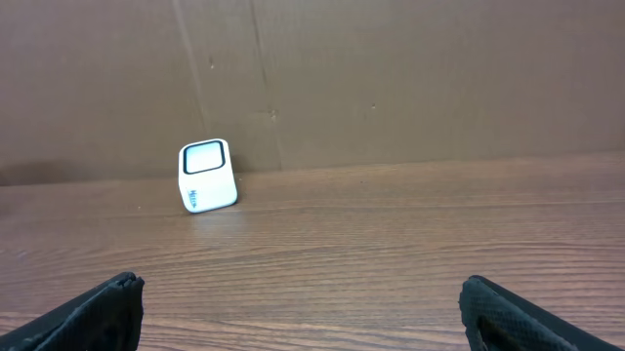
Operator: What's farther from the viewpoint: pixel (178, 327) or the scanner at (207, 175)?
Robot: The scanner at (207, 175).
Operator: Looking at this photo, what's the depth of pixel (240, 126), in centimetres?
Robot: 63.9 cm.
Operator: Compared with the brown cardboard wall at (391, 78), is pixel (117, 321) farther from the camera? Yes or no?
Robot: No.
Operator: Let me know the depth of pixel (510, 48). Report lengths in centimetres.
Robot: 50.4 cm.
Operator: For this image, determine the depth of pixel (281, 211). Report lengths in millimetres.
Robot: 507 mm.
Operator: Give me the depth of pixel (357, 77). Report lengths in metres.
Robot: 0.562 m.
